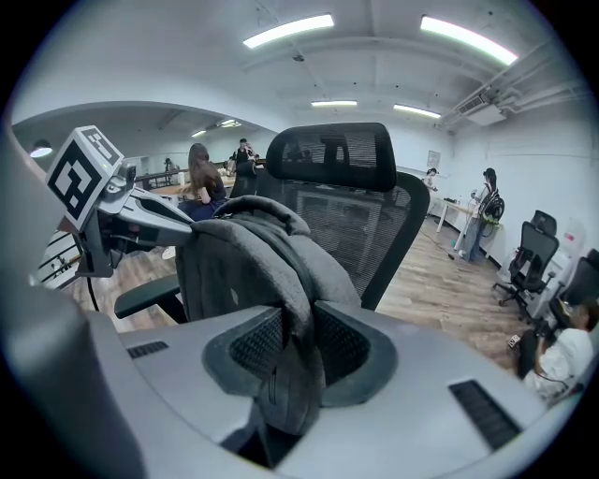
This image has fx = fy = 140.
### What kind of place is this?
An office-like room with a wood-look floor

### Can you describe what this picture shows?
A gripper holds a soft grey item in front of a black mesh office chair, while several people sit or stand around the bright room behind it.

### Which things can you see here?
There are black office chairs, a soft grey item held in the gripper, a cube with black-and-white markers, tables, ceiling lights and several people.

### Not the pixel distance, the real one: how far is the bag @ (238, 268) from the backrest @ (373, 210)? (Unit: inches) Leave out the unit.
12.8

